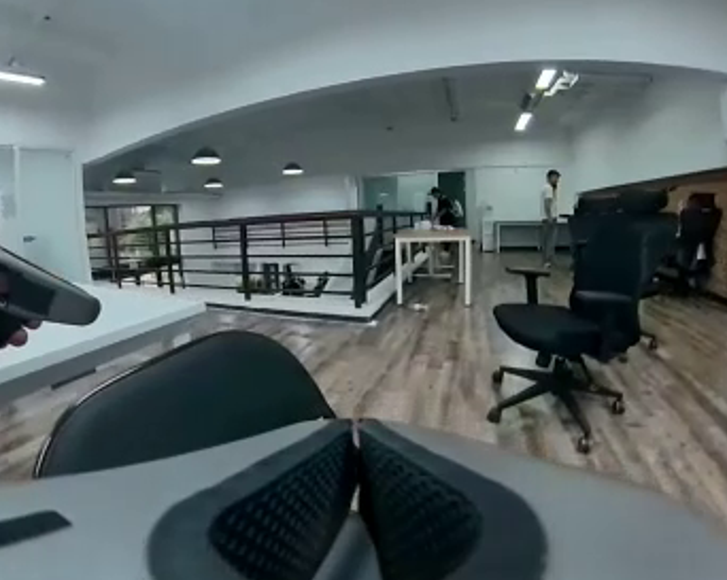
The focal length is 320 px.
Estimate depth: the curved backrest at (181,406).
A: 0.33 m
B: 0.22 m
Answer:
A
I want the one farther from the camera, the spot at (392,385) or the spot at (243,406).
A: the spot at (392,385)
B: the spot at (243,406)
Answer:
A
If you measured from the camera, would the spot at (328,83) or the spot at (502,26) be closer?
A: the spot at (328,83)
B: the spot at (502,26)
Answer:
B
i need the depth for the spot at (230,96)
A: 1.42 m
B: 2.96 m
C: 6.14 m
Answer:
B
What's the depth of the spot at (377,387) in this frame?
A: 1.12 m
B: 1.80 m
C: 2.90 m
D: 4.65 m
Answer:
B
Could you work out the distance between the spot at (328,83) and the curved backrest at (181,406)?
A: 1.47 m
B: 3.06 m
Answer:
B
